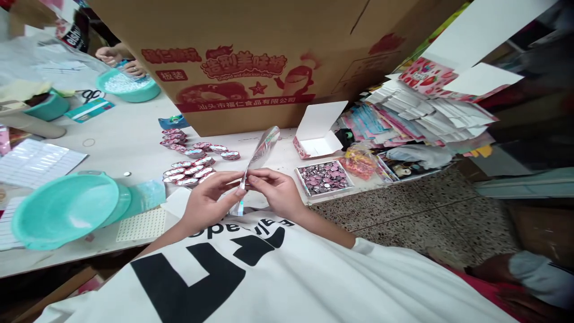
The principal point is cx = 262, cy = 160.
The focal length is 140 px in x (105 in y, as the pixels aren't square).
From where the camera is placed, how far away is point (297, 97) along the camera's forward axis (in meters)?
0.581

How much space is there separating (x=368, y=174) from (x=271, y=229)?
0.694m

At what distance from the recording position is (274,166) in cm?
70.8

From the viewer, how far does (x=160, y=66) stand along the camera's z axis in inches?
14.56

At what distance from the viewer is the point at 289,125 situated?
79.2 centimetres

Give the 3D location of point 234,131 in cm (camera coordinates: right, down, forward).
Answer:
(-15.5, -21.0, 77.0)

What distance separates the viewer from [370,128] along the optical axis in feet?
2.237

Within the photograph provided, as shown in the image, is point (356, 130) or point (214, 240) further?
point (356, 130)

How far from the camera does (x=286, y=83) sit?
1.639ft

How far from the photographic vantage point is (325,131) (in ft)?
2.442

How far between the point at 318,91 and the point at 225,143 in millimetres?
531

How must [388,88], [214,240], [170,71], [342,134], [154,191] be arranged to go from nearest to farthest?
1. [214,240]
2. [170,71]
3. [388,88]
4. [154,191]
5. [342,134]

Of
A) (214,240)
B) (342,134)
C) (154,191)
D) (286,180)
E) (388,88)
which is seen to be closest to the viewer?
(214,240)

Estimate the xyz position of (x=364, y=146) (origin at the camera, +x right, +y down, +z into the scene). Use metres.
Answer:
(0.508, -0.091, 0.704)

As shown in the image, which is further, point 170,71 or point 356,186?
point 356,186

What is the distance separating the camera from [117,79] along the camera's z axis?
796mm

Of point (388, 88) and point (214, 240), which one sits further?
point (388, 88)

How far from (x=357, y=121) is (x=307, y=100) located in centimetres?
33.0

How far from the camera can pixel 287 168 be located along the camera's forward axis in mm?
707

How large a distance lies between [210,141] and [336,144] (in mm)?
661

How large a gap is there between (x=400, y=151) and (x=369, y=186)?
0.268 m

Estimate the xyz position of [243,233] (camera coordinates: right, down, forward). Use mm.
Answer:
(-28, 138, 202)

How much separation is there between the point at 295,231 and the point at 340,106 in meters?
0.646
